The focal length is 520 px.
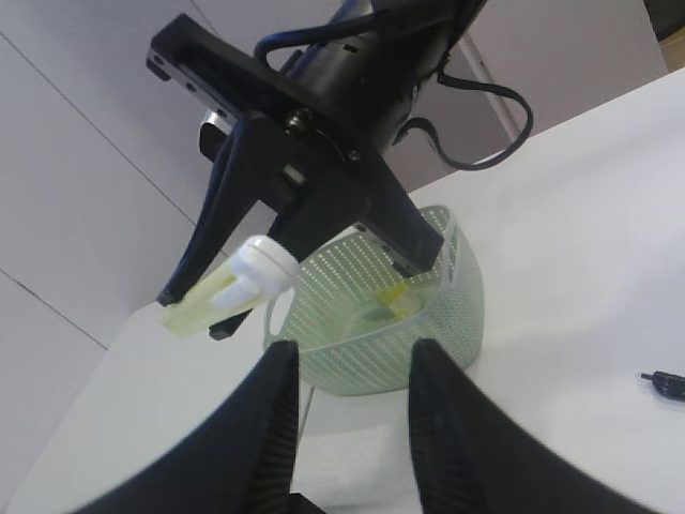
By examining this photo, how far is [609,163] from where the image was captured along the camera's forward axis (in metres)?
0.54

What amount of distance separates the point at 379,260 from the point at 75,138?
803mm

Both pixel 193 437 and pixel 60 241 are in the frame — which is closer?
pixel 193 437

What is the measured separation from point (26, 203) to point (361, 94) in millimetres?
907

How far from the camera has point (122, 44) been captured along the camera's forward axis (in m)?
1.26

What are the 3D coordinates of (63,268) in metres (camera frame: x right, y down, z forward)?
(-0.517, 0.053, 0.979)

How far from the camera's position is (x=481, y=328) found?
0.47 m

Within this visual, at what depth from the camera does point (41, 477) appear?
0.81m

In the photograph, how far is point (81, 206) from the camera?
3.436 feet

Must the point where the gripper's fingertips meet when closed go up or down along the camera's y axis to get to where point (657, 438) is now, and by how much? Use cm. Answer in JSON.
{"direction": "down", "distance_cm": 9.3}

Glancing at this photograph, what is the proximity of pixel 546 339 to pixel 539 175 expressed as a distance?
0.23 meters

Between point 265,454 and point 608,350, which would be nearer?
point 265,454

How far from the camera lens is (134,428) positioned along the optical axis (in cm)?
74.3

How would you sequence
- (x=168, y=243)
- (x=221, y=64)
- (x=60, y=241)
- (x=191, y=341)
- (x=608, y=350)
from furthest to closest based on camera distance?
(x=168, y=243)
(x=60, y=241)
(x=191, y=341)
(x=608, y=350)
(x=221, y=64)

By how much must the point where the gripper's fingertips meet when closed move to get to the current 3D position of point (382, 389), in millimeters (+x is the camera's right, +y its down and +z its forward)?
(34, 109, 375)

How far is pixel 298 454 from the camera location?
1.701 ft

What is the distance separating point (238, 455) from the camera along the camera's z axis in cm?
7.4

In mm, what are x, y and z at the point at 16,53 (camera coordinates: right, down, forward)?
(-634, -361, 1028)

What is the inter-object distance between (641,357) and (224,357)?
0.53m

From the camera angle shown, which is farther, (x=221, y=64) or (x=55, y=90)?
(x=55, y=90)

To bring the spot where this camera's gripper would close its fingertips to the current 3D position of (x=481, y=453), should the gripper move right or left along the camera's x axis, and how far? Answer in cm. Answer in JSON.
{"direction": "right", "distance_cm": 1.7}

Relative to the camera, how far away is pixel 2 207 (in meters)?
0.92

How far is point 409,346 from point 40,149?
0.90m

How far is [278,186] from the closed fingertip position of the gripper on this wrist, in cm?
13.8

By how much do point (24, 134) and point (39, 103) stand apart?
8.2cm

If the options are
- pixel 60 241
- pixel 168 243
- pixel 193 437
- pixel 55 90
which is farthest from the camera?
pixel 168 243

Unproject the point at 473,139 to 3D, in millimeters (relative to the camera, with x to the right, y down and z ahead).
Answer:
(379, -291, 1541)
